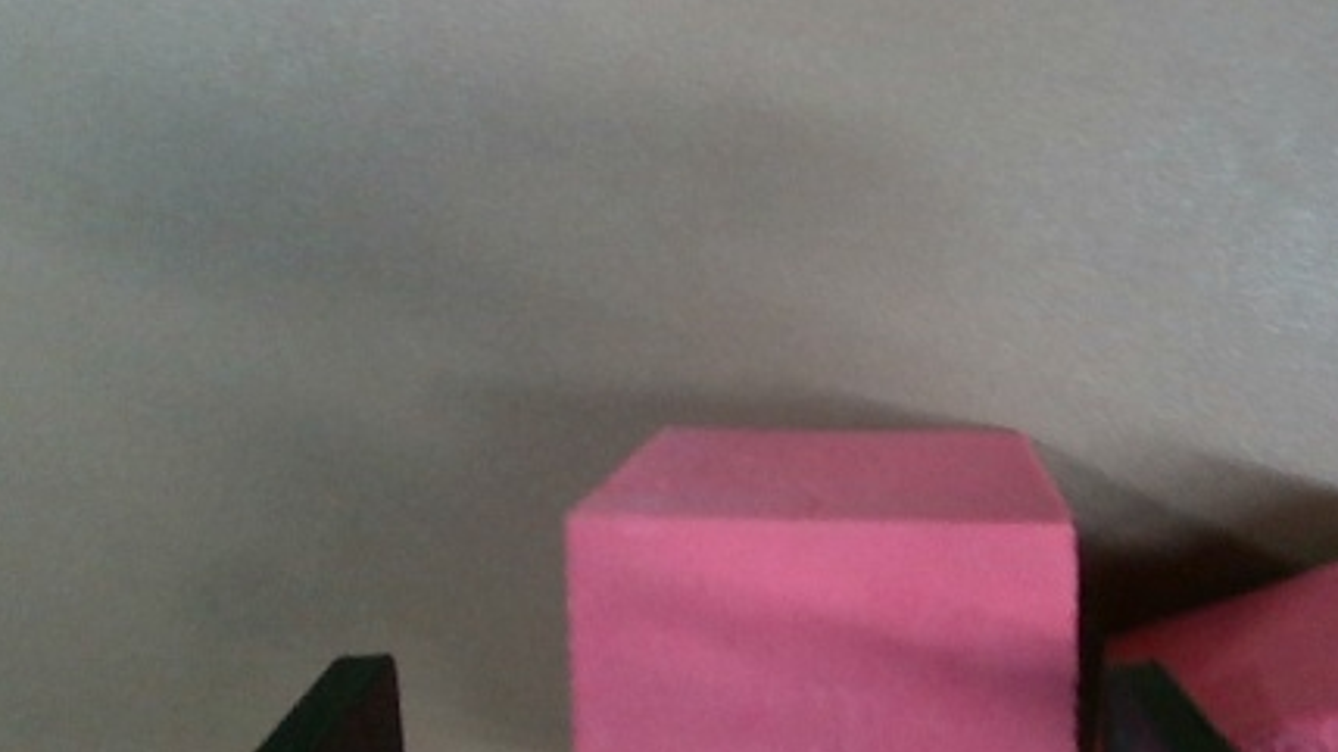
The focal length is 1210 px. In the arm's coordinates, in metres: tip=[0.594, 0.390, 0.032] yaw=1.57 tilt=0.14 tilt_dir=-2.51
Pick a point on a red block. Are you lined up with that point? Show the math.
Red block: at (824, 706)
Going straight down, the gripper lands at: (757, 666)
Offset right in the picture ≈ 0.012 m
Offset up in the picture ≈ 0.006 m, ignoring height (the point only appears below the landing spot because of the viewpoint)
Picture right, in the arm's axes = (cos(yaw), sin(yaw)) = (cos(1.57), sin(1.57)) = (0.001, 1.000)
Picture up, in the arm's axes = (-sin(yaw), cos(yaw)) = (-1.000, 0.001)
Move = offset right · picture right + offset up · picture up = 0.012 · (0.001, 1.000) + 0.006 · (-1.000, 0.001) = (-0.006, 0.012) m
Target = tip + move = (0.594, 0.390) + (-0.006, 0.012) = (0.588, 0.402) m
Length of the move = √((-0.006)² + 0.012²) = 0.013 m
Lined up (within 0.02 m)? 0.013 < 0.02, so yes
